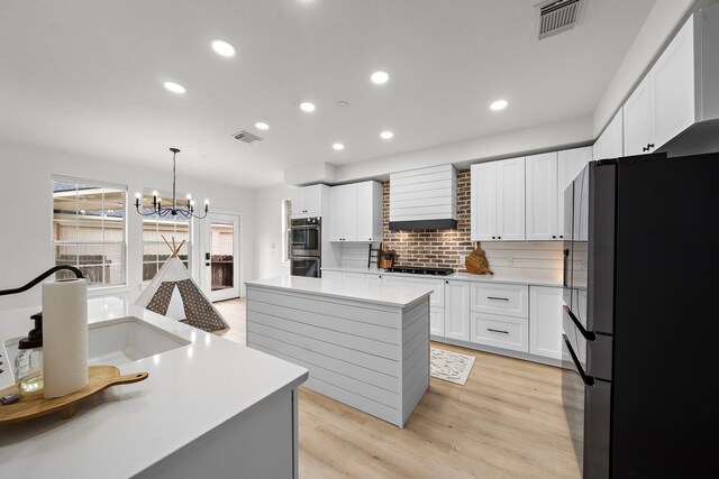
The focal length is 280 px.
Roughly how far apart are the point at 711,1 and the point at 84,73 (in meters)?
3.86

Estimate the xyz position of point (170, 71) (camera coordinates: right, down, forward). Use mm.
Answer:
(-1452, -1293, 2172)

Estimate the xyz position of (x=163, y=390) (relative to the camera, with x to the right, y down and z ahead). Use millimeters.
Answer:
(-566, 438, 817)

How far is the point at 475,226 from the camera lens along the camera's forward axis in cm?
366

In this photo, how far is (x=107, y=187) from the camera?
4512mm

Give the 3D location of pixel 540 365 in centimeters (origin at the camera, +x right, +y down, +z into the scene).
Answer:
(196, 136, 306)

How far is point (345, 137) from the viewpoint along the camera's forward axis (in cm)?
358

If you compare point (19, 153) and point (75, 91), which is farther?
point (19, 153)

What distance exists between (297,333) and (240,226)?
4695 millimetres

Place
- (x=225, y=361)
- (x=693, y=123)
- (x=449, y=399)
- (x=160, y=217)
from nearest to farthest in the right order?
(x=225, y=361) < (x=693, y=123) < (x=449, y=399) < (x=160, y=217)

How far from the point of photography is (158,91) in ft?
8.07

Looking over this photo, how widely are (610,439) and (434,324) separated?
247 centimetres

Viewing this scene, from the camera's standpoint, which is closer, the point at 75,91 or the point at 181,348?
the point at 181,348

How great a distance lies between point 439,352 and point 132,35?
12.8ft

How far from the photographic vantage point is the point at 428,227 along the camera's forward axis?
398 cm

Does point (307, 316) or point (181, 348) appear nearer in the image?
point (181, 348)

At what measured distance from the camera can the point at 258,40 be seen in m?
1.87

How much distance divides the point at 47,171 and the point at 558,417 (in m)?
6.46

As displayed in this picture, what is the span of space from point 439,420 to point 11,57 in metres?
4.05

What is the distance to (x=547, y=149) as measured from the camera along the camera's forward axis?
10.6 ft

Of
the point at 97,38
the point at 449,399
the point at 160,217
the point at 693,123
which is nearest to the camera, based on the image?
the point at 693,123

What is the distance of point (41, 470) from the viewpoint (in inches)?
20.7

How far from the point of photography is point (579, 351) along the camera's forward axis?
1604 mm
